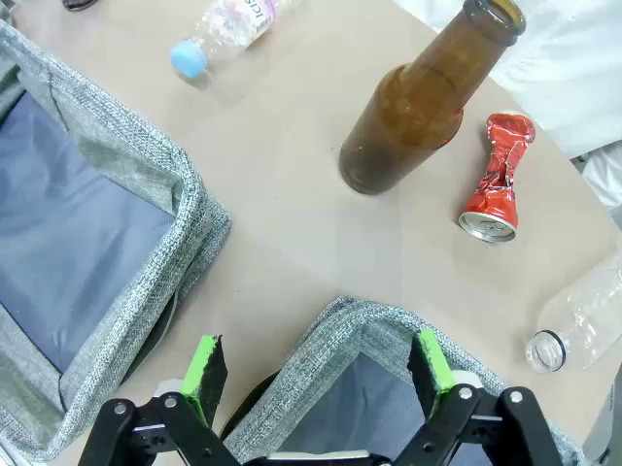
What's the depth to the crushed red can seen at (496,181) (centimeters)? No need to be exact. I'd estimate 26 cm.
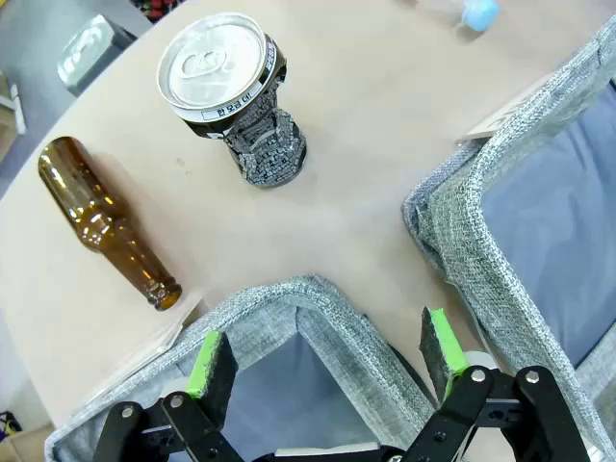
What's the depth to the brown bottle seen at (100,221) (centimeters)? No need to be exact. I'd estimate 24 cm.
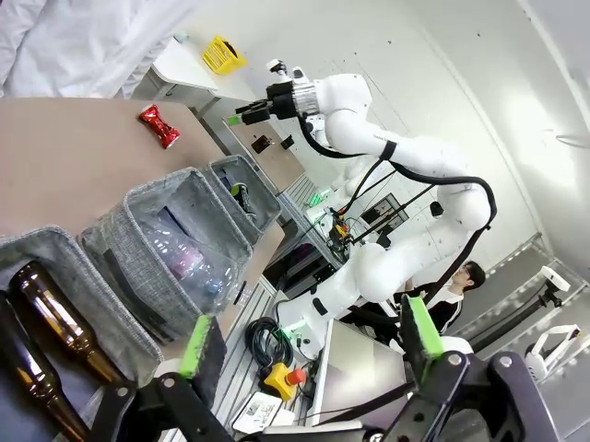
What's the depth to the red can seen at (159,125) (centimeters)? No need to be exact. I'd estimate 78 cm.
